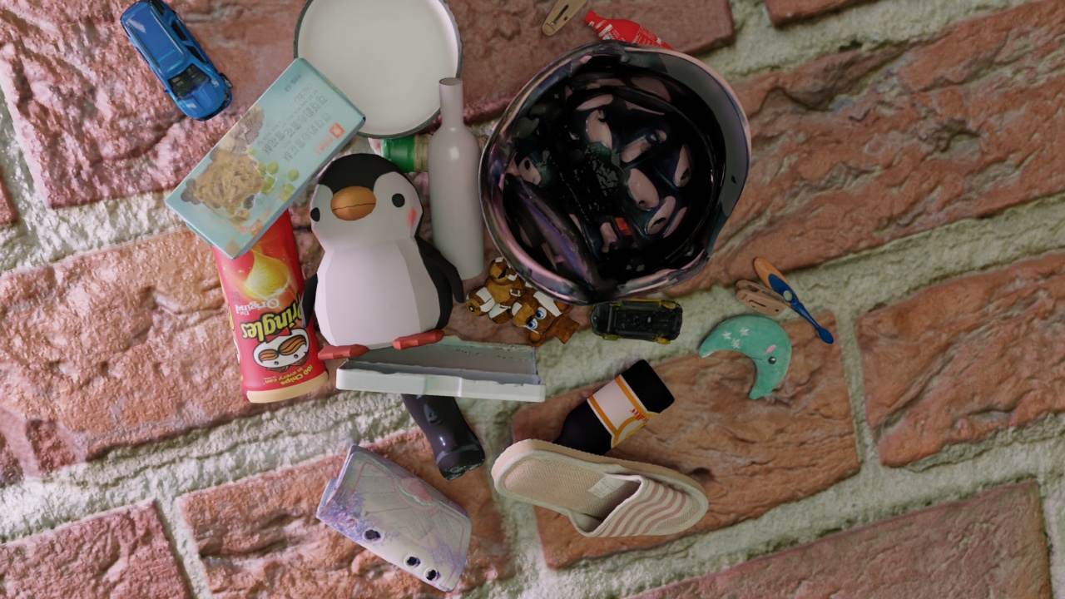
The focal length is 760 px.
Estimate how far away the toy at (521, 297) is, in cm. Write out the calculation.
Edges: (488, 267), (578, 329)
Actual size: about 11.4 cm
Size in pixels = sqrt((578 - 488)^2 + (329 - 267)^2) = 109 px
Distance = focal length * actual size / size in pixels = 760 * 11.4 / 109 = 79.5 cm
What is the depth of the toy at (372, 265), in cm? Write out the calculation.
Edges: (361, 153), (361, 354)
Actual size: about 19.6 cm
Size in pixels = 354 - 153 = 201 px
Distance = focal length * actual size / size in pixels = 760 * 19.6 / 201 = 74.1 cm
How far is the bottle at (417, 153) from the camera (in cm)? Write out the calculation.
Edges: (380, 153), (487, 140)
Actual size: about 10.8 cm
Size in pixels = sqrt((487 - 380)^2 + (153 - 140)^2) = 108 px
Distance = focal length * actual size / size in pixels = 760 * 10.8 / 108 = 76.0 cm
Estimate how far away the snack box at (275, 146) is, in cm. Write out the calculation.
Edges: (336, 87), (198, 235)
Actual size: about 17.8 cm
Size in pixels = sqrt((336 - 198)^2 + (235 - 87)^2) = 202 px
Distance = focal length * actual size / size in pixels = 760 * 17.8 / 202 = 67.0 cm
